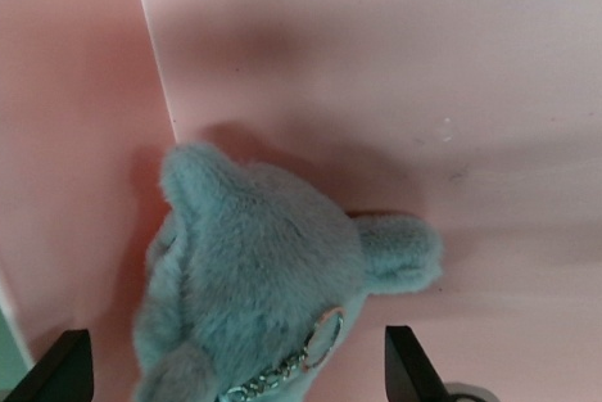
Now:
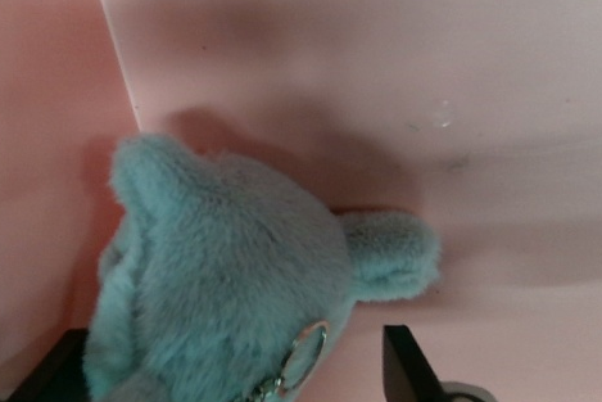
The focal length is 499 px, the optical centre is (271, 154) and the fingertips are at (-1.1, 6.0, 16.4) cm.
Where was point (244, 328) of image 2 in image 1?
[275, 308]
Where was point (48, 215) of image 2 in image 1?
[104, 210]
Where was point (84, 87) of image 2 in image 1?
[132, 102]
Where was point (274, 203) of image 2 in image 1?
[299, 204]
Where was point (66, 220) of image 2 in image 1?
[118, 216]
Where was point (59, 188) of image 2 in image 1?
[113, 188]
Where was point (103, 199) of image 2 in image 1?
[151, 199]
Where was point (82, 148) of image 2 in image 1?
[130, 156]
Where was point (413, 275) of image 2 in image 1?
[419, 271]
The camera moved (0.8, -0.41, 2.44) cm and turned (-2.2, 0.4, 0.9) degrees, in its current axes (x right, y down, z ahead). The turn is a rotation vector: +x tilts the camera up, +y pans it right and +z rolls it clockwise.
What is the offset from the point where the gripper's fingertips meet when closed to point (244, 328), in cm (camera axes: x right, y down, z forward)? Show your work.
In image 1: (275, 308)
Lens distortion: small
Without the rotation = (275, 308) rotated by (2.2, -0.4, -0.9) degrees = (274, 287)
Disparity in y = 287 − 328 = -41 px
Pixels from centre = 287 − 154 = 133 px
Depth = (focal length × move down − pixels from centre × move ahead) ÷ disparity = (499 × (-0.41) − 133 × 2.44) ÷ (-41) = (-204.59 − 324.52) ÷ (-41) = -529.11 ÷ (-41) = 12.9 cm
Right of the camera = (x − centre x) × depth ÷ focal length = (244 − 271) × 12.9 ÷ 499 = -0.7 cm
Down from the camera = (y − centre y) × depth ÷ focal length = (328 − 154) × 12.9 ÷ 499 = 4.5 cm
From the fingertips = (right, down, depth) − fingertips = (-0.7, 4.5, 12.9) − (-1.1, 6.0, 16.4) = (0.4, -1.5, -3.5) cm
Would closing now pinch that exact spot? no
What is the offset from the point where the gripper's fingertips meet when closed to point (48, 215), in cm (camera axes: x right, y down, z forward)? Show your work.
In image 1: (104, 210)
Lens distortion: small
Without the rotation = (104, 210) rotated by (2.2, -0.4, -0.9) degrees = (101, 193)
Disparity in x = 101 − 48 = 53 px
Pixels from centre = 101 − 271 = -170 px
Depth = (focal length × move right − pixels from centre × move ahead) ÷ disparity = (499 × 0.8 − (-170) × 2.44) ÷ 53 = (399.2 − (-414.8)) ÷ 53 = 814 ÷ 53 = 15.4 cm
Right of the camera = (x − centre x) × depth ÷ focal length = (48 − 271) × 15.4 ÷ 499 = -6.9 cm
Down from the camera = (y − centre y) × depth ÷ focal length = (215 − 154) × 15.4 ÷ 499 = 1.9 cm
From the fingertips = (right, down, depth) − fingertips = (-6.9, 1.9, 15.4) − (-1.1, 6.0, 16.4) = (-5.8, -4.1, -1.0) cm
Would closing now pinch that exact spot? no
